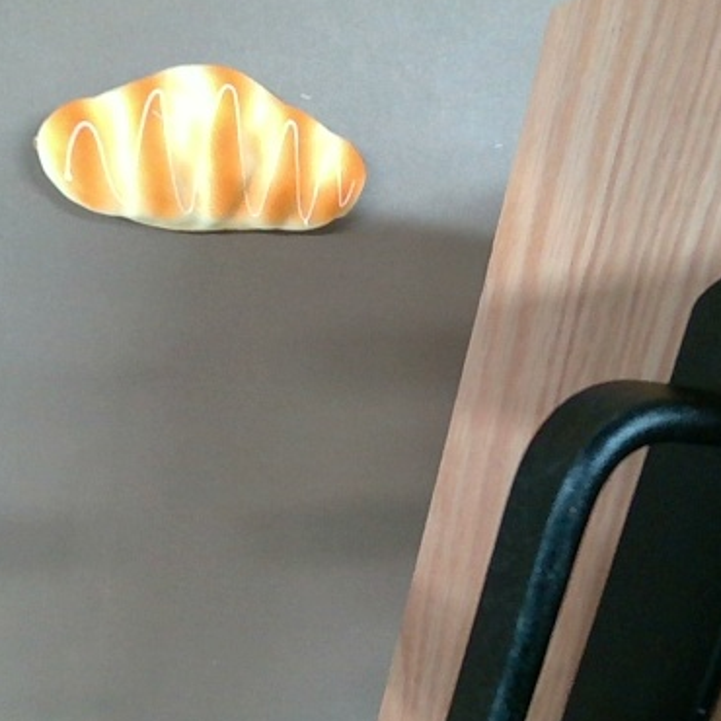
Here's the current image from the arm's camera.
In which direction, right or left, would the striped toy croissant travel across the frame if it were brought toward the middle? right
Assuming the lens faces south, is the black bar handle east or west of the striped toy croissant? west
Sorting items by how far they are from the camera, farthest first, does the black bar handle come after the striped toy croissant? yes
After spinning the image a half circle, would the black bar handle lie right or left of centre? left
